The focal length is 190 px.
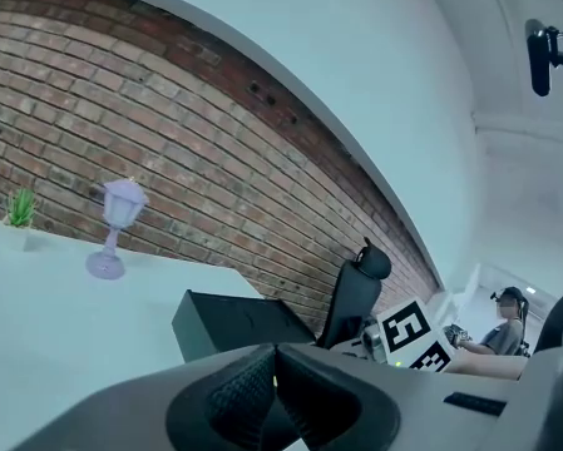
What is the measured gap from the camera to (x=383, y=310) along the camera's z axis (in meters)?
1.518

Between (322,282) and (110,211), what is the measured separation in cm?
99.7

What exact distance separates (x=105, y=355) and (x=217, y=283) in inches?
13.77

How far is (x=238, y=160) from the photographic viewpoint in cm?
65.6

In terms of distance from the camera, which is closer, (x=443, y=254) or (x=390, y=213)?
(x=390, y=213)

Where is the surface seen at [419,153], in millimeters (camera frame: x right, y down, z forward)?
(765, -421, 924)

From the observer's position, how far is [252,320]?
0.297 meters

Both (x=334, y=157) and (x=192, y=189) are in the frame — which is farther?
(x=334, y=157)

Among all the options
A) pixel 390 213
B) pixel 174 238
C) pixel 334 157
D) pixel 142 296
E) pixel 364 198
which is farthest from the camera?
pixel 390 213

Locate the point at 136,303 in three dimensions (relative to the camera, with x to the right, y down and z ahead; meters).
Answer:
(-0.248, 0.127, 0.252)

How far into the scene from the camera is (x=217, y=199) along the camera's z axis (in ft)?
2.154

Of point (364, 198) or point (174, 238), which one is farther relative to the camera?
point (364, 198)

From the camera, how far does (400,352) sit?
15.7 centimetres

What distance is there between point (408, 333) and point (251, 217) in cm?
63.9

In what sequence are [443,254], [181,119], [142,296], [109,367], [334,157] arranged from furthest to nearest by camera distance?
1. [443,254]
2. [334,157]
3. [181,119]
4. [142,296]
5. [109,367]

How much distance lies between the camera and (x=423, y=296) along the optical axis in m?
2.013

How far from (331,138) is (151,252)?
33.74 inches

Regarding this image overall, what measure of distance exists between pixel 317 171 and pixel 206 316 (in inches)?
28.80

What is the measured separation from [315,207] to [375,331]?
689 millimetres

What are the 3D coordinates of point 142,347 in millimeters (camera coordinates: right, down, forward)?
(-191, 163, 187)

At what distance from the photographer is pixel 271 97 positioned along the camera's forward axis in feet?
2.100

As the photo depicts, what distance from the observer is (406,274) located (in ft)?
5.028

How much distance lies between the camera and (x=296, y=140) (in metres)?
0.732
